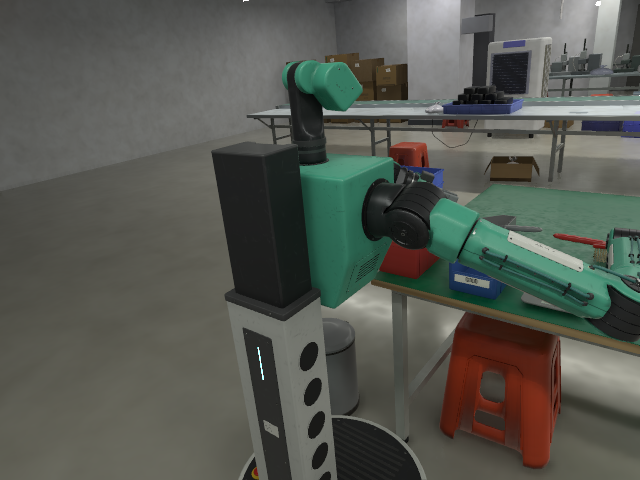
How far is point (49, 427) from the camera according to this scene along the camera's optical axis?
2.059 metres

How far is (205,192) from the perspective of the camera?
18.732 ft

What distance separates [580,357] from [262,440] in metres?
1.760

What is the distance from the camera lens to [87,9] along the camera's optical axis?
737.4 centimetres

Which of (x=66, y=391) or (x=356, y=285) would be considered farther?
(x=66, y=391)

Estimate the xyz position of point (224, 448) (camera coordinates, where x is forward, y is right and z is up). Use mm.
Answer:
(1858, -391, -853)

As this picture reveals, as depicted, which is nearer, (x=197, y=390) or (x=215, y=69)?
(x=197, y=390)

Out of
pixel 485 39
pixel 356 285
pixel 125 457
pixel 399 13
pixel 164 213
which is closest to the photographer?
pixel 356 285

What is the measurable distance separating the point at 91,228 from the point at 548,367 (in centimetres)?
452.9

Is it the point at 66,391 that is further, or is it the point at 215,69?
the point at 215,69

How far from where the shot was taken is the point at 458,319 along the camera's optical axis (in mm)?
2581

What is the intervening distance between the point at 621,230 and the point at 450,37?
26.981 feet

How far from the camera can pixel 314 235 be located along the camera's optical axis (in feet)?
3.131

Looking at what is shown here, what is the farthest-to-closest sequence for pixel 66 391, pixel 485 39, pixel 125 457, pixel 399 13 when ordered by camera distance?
pixel 399 13, pixel 485 39, pixel 66 391, pixel 125 457

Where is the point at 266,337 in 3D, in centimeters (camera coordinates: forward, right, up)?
(95.8, -11.3, -20.6)

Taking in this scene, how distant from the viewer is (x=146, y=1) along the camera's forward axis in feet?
26.657

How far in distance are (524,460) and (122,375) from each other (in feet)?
6.286

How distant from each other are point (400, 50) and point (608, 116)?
27.489 feet

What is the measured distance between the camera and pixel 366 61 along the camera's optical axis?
9569 mm

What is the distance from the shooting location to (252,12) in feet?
33.000

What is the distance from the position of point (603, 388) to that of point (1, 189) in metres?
7.870

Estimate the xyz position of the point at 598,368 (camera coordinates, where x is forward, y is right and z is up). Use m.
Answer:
(2.106, 1.291, -0.596)

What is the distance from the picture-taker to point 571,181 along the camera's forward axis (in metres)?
4.810
